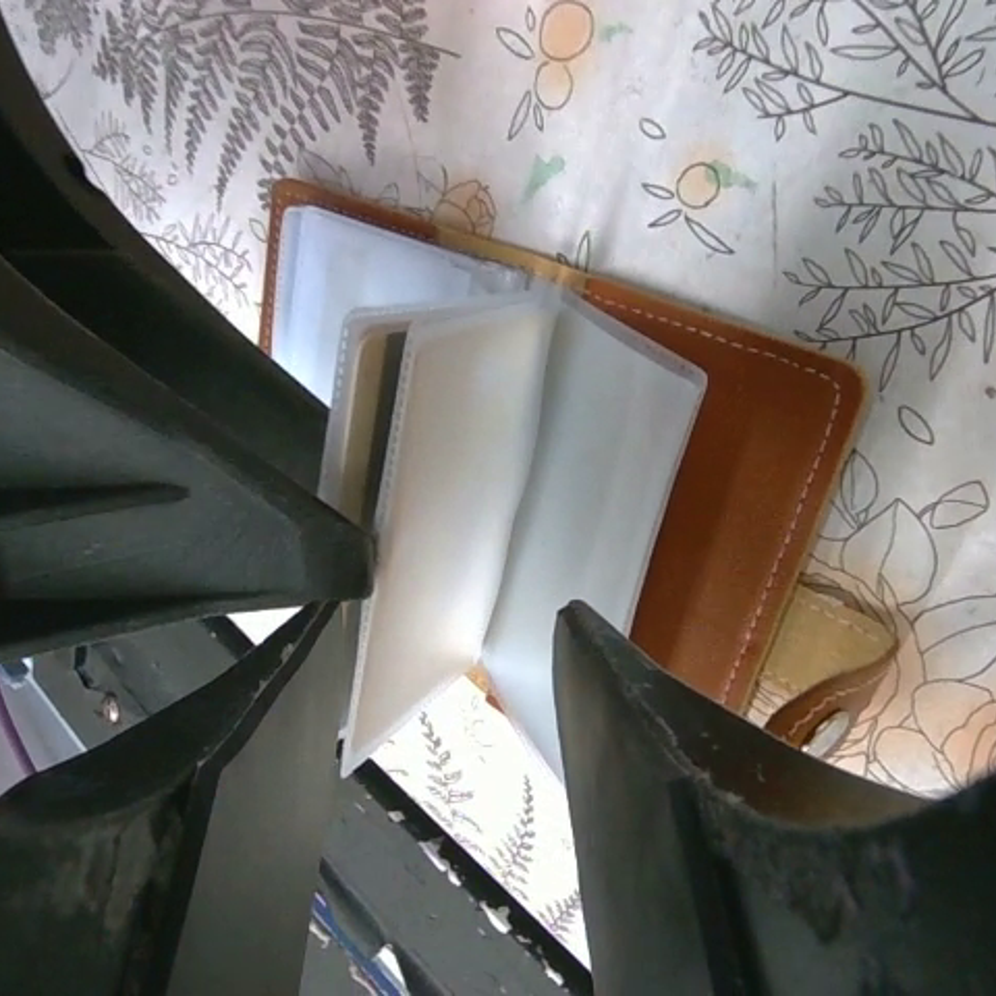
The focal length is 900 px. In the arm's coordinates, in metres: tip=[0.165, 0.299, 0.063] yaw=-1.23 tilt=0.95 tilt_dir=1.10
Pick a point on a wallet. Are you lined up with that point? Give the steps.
Wallet: at (395, 279)
Where the gripper would land if it went straight down: (615, 554)
Error right in the image ≈ -0.063 m
Error up in the image ≈ 0.055 m
Image right, in the arm's axes = (cos(yaw), sin(yaw)) = (cos(-1.23), sin(-1.23)) = (0.334, -0.942)
Image up, in the arm's axes = (-sin(yaw), cos(yaw)) = (0.942, 0.334)
Move = error right * image right + error up * image up = -0.063 * (0.334, -0.942) + 0.055 * (0.942, 0.334) = (0.031, 0.078) m
Target = tip + move = (0.165, 0.299) + (0.031, 0.078) = (0.196, 0.377) m
Distance to move = sqrt(0.031^2 + 0.078^2) = 0.084 m
Lined up (within 0.02 m)? 0.084 >= 0.02, so no
